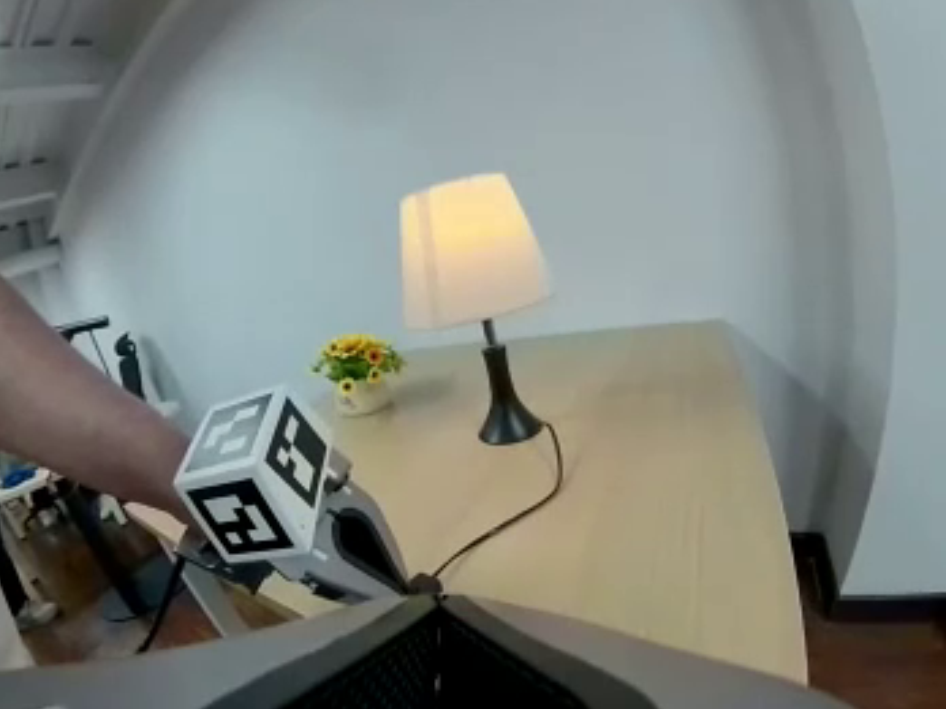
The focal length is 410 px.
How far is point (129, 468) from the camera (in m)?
0.24
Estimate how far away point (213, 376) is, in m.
2.08
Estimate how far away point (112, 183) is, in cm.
197.8
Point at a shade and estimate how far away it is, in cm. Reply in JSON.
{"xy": [471, 259], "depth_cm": 45.5}
